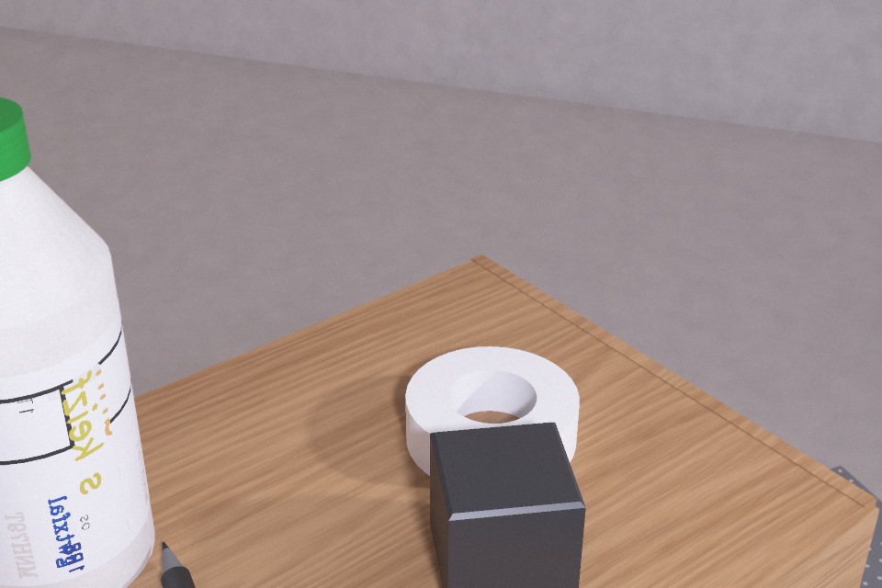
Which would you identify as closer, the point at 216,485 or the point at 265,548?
the point at 265,548

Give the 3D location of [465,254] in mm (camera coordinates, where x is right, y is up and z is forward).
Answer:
(58, 95, 2938)

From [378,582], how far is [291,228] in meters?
2.68

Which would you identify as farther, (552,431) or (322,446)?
(322,446)

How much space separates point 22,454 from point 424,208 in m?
2.80

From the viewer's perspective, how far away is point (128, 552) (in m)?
0.39

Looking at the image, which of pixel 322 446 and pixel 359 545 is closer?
pixel 359 545

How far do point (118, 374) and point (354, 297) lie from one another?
2414mm

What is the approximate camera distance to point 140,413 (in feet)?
1.53

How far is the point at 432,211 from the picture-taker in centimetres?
311.4

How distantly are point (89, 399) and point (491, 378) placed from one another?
0.530ft

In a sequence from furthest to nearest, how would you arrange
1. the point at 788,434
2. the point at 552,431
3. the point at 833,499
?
1. the point at 788,434
2. the point at 833,499
3. the point at 552,431

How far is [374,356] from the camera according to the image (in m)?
0.50

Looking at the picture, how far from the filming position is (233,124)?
3551 millimetres

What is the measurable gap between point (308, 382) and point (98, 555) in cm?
12.8

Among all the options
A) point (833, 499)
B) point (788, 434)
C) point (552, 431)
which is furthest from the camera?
point (788, 434)

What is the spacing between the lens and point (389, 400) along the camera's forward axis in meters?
0.47

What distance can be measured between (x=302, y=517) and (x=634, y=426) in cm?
12.9

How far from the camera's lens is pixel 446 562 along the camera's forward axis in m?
0.38

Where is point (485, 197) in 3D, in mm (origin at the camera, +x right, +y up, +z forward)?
(114, 246, 3178)

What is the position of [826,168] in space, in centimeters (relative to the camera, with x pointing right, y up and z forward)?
(103.5, 33.7, 333.0)

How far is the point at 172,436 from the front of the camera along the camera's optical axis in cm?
45.5

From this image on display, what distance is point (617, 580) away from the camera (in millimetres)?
395
